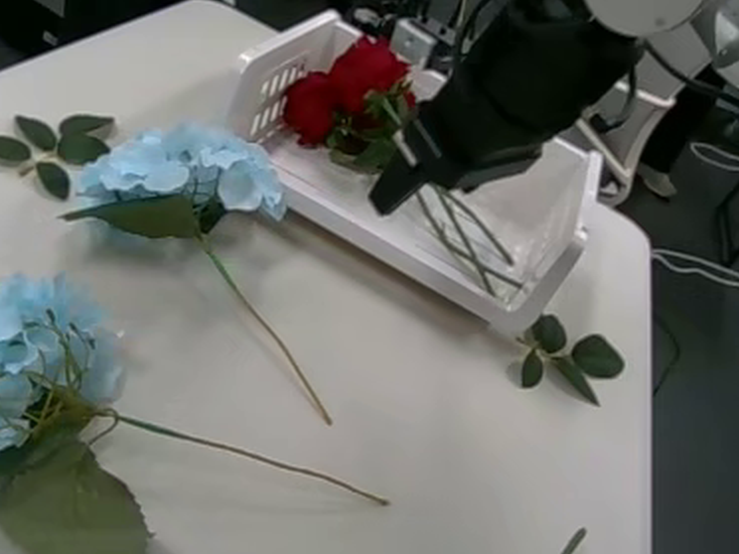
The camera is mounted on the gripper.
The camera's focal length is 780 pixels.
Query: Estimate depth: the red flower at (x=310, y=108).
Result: I'd say 0.849 m.
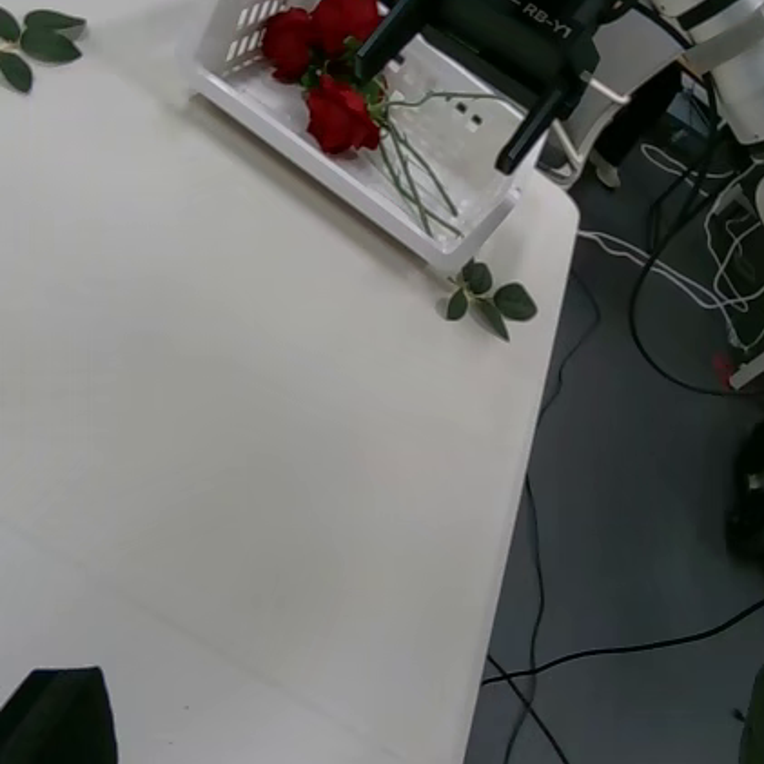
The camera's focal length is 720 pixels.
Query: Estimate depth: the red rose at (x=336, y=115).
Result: I'd say 0.762 m.
